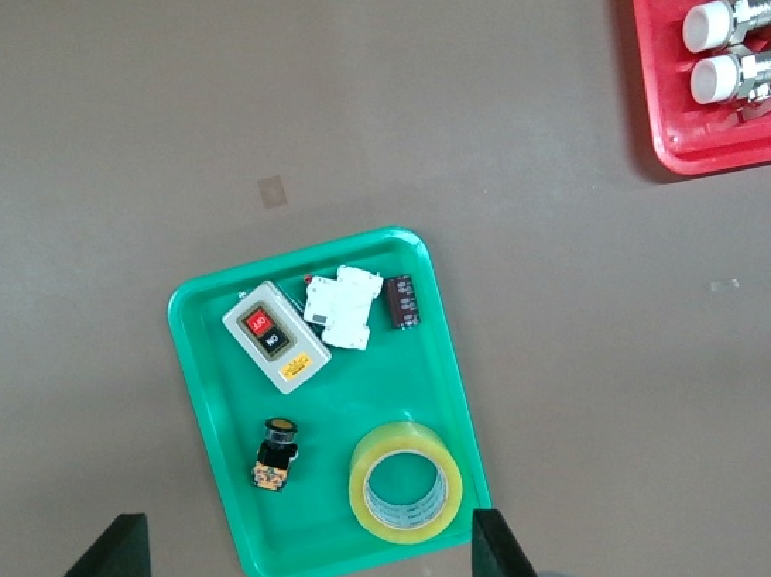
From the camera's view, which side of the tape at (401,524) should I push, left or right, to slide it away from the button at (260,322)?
left
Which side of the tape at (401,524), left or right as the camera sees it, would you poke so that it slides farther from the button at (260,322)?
left
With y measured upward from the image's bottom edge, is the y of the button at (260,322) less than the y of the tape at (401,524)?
no
